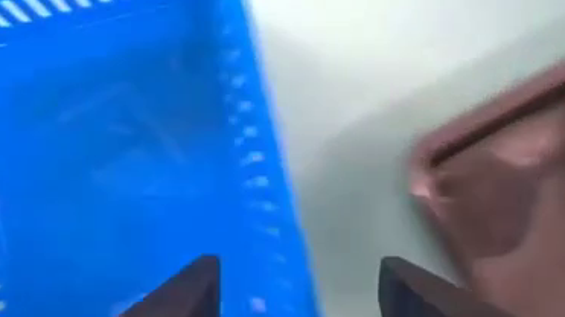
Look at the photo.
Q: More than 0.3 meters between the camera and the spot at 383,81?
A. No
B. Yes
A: A. No
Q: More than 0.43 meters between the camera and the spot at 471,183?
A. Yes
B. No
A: B. No
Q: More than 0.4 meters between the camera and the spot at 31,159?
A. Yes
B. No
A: B. No
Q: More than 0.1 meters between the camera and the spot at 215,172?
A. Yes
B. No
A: A. Yes
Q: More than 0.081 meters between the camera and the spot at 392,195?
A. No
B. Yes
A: B. Yes
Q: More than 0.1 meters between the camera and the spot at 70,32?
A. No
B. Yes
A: B. Yes
